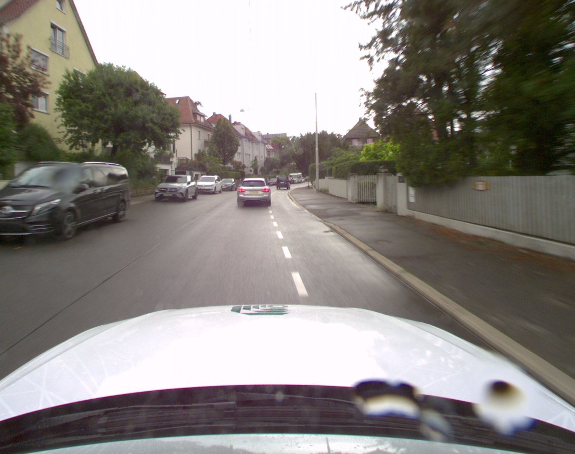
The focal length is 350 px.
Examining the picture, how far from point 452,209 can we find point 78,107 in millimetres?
20370

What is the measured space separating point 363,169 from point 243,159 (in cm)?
5368

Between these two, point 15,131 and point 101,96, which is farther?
point 101,96

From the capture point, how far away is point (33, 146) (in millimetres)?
16059

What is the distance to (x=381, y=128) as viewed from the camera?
10.3 m

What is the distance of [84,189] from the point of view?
340 inches

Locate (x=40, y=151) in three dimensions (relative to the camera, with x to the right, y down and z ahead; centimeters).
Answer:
(-1263, -371, 1627)

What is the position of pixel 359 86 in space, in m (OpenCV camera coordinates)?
(2.18, -4.30, 10.54)

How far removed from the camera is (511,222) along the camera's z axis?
688 cm

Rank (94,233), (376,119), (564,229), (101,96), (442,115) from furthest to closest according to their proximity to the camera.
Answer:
(101,96) > (376,119) > (94,233) > (442,115) > (564,229)

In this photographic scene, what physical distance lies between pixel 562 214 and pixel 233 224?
7422 millimetres

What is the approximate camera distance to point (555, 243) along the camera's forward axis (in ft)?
19.6

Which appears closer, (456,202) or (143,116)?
(456,202)

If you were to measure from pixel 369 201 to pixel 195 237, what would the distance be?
1146 cm

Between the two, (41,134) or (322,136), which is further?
(322,136)

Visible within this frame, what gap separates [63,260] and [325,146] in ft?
164

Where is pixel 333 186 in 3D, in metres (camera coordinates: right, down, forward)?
(3.25, -3.03, 26.08)

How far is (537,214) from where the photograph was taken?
20.6 feet

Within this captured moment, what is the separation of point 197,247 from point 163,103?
1932 cm

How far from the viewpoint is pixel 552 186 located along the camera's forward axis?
5908 mm

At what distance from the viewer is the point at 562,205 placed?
5.78 m

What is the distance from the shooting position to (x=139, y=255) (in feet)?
21.1

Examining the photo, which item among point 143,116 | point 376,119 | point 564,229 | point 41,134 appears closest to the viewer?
point 564,229
